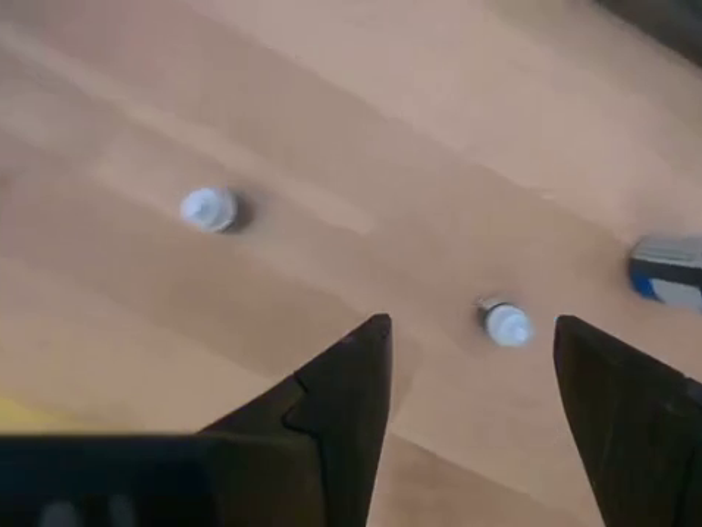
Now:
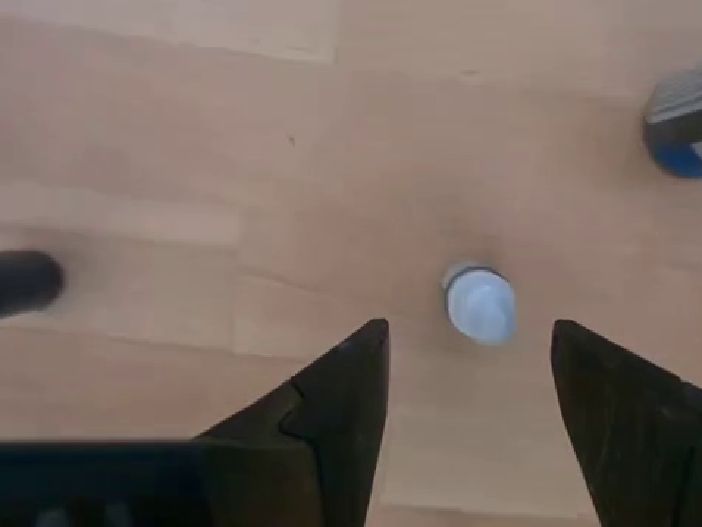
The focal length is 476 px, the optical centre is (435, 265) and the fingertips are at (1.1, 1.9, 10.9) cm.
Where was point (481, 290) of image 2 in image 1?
[515, 316]
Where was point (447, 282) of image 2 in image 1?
[489, 306]
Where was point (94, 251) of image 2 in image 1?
[275, 206]
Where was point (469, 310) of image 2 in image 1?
[504, 324]
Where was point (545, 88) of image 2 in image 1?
[581, 215]
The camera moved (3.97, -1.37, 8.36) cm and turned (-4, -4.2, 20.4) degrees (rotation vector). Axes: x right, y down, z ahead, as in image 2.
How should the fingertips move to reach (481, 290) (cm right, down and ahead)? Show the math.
Same point in image 1: (515, 316)
Lens distortion: small
With the camera's turn undone = (515, 316) rotated by (4, 4.2, -20.4) degrees = (558, 246)
Disparity in x = 558 - 481 = 77 px
Pixels from centre = 558 - 435 = 123 px
Depth = (focal length * move right - pixels from centre * move ahead) / disparity = (476 * 3.97 - 123 * 8.36) / 77 = (1889.72 - 1028.28) / 77 = 861.44 / 77 = 11.2 cm
Right of the camera = (x - centre x) * depth / focal length = (481 - 435) * 11.2 / 476 = 1.1 cm
Down from the camera = (y - centre y) * depth / focal length = (290 - 265) * 11.2 / 476 = 0.6 cm
Offset = (right, down, depth) - fingertips = (1.1, 0.6, 11.2) - (1.1, 1.9, 10.9) = (0.0, -1.3, 0.3) cm
Between the fingers? maybe
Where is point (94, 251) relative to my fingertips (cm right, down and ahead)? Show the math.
Same point in image 1: (275, 206)
Lens distortion: small
With the camera's turn undone = (275, 206) rotated by (4, 4.2, -20.4) degrees = (295, 227)
Disparity in x = 295 - 94 = 201 px
Pixels from centre = 295 - 435 = -140 px
Depth = (focal length * move right - pixels from centre * move ahead) / disparity = (476 * 3.97 - (-140) * 8.36) / 201 = (1889.72 - (-1170.4)) / 201 = 3060.12 / 201 = 15.2 cm
Right of the camera = (x - centre x) * depth / focal length = (94 - 435) * 15.2 / 476 = -10.9 cm
Down from the camera = (y - centre y) * depth / focal length = (251 - 265) * 15.2 / 476 = -0.4 cm
Offset = (right, down, depth) - fingertips = (-10.9, -0.4, 15.2) - (1.1, 1.9, 10.9) = (-12.0, -2.3, 4.3) cm
Between the fingers? no
